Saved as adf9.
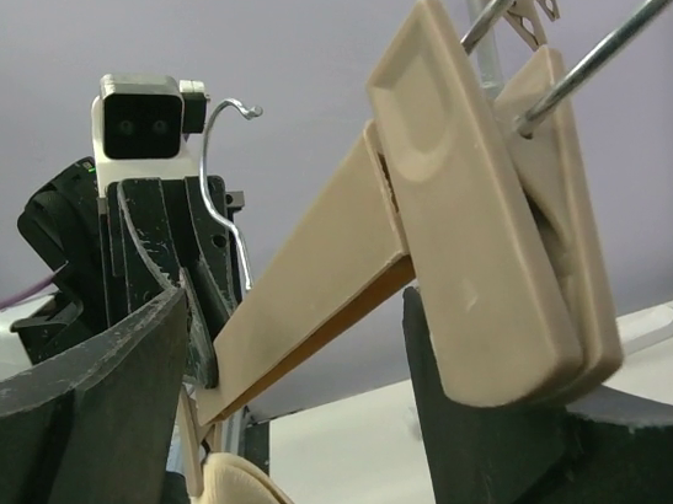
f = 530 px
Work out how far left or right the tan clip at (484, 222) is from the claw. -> 2.5 centimetres to the right.
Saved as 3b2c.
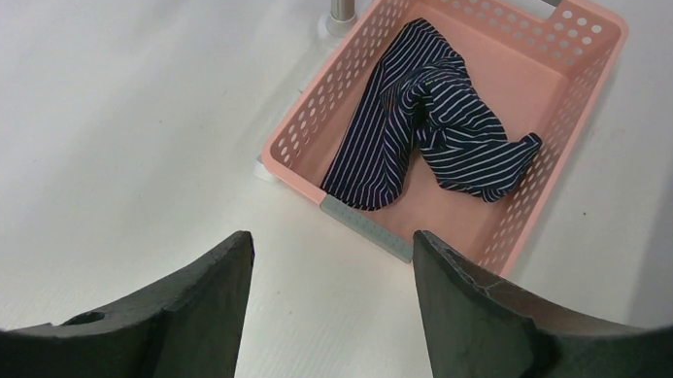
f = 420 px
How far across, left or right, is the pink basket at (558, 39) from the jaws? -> 22.5 centimetres to the right.
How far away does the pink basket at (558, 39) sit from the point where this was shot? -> 42.1 centimetres.
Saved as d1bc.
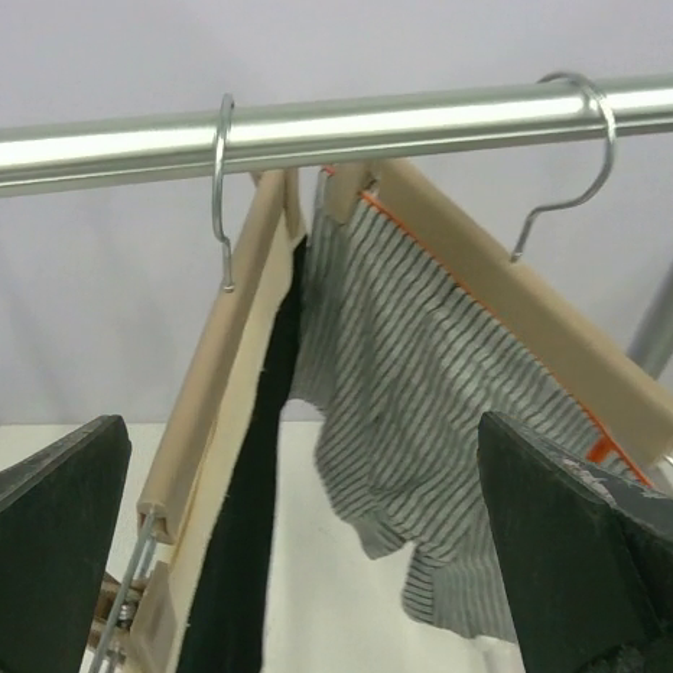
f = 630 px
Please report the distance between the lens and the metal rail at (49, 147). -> 17.9 centimetres.
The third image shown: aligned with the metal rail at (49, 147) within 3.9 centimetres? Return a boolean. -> False
